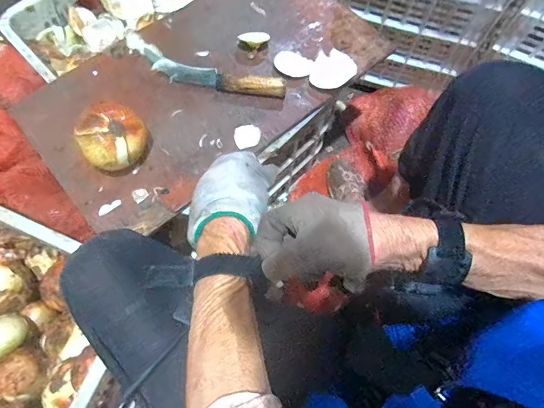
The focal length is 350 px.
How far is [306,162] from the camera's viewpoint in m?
0.732

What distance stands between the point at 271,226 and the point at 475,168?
24.9cm

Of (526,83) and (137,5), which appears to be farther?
(137,5)

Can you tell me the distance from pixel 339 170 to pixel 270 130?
297mm

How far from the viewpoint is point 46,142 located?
1.669ft

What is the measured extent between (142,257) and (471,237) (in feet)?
0.939

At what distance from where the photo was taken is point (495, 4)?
24.18 inches

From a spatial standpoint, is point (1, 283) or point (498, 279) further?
point (1, 283)

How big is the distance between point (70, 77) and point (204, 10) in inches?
9.57

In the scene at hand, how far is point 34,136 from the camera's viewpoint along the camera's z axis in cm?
51.3

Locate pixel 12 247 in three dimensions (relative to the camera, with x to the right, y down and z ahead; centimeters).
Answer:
(-48.7, 8.2, 66.2)

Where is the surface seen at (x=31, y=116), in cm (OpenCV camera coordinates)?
(-35.7, -12.9, 52.3)

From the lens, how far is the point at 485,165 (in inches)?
15.11

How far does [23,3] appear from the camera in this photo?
2.040ft

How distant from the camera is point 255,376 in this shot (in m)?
0.241

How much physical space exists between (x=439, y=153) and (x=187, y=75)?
373 mm

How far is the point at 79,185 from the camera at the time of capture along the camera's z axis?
48.3cm

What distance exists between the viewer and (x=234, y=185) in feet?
1.136

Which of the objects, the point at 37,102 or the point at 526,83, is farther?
the point at 37,102

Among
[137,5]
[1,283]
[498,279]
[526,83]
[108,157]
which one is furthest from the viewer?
[137,5]

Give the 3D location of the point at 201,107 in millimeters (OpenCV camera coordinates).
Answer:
(-105, -145, 528)

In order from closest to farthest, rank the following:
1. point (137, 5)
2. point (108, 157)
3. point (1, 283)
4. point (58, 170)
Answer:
point (108, 157)
point (58, 170)
point (1, 283)
point (137, 5)

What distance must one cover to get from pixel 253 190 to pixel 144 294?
14.0 centimetres
